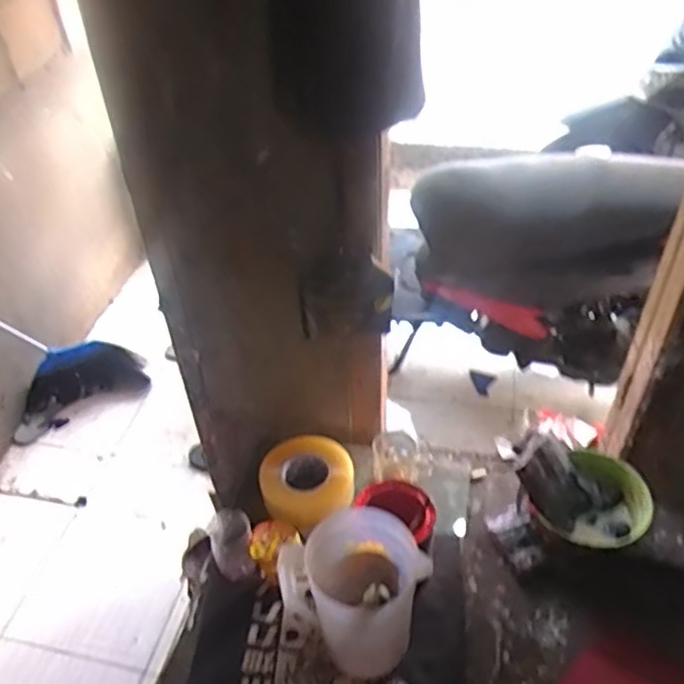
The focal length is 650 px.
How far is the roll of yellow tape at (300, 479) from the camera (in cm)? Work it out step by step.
Edges: (307, 435), (307, 536)
Real size ≈ 16.9 cm
Apparent size = 536 - 435 = 101 px
Depth = focal length × real size / apparent size = 650 × 16.9 / 101 = 108.8 cm
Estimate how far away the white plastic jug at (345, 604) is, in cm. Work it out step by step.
Edges: (287, 545), (397, 667)
Real size ≈ 21.1 cm
Apparent size = √((397 - 287)² + (667 - 545)²) = 164 px
Depth = focal length × real size / apparent size = 650 × 21.1 / 164 = 83.6 cm
